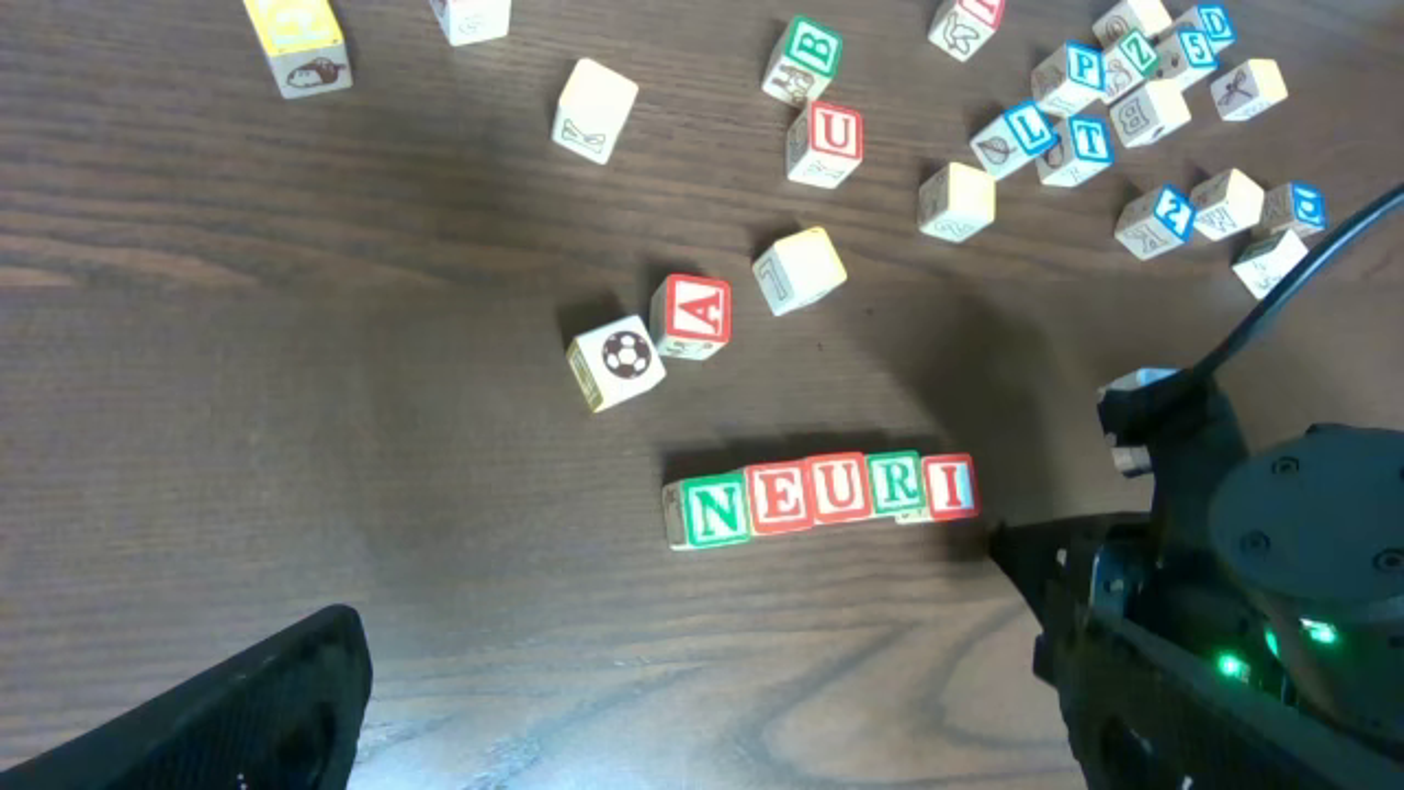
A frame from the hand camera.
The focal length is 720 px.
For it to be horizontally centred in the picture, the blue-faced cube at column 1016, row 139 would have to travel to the left.
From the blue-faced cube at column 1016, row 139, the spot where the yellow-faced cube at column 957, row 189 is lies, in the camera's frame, 4.4 centimetres left, 3.7 centimetres down and 2.7 centimetres back.
